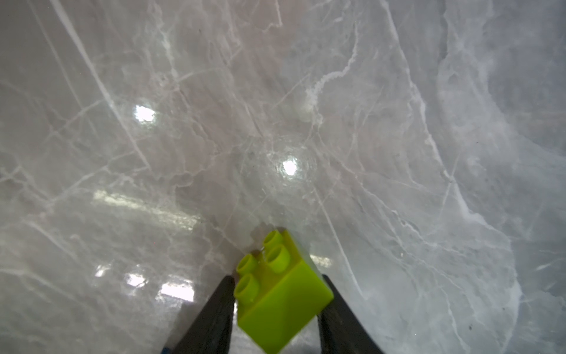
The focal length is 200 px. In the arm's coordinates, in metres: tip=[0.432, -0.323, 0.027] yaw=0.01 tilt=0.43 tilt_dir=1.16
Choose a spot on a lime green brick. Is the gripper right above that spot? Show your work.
Lime green brick: at (281, 293)
Spot straight below the gripper: (277, 286)
Gap right in the image ~ -0.002 m
Gap up in the image ~ 0.011 m (measured parallel to the ground, though from here the point appears below the landing spot)
Image right, in the arm's axes = (cos(yaw), sin(yaw)) = (cos(0.01), sin(0.01)) = (1.000, 0.010)
Image up, in the arm's axes = (-sin(yaw), cos(yaw)) = (-0.010, 1.000)
Move = gap right * image right + gap up * image up = -0.002 * (1.000, 0.010) + 0.011 * (-0.010, 1.000) = (-0.002, 0.011) m
Target = tip + move = (0.432, -0.323) + (-0.002, 0.011) = (0.430, -0.312) m
Distance to move = sqrt((-0.002)**2 + 0.011**2) = 0.011 m
Lined up (within 0.02 m)? 0.011 < 0.02, so yes
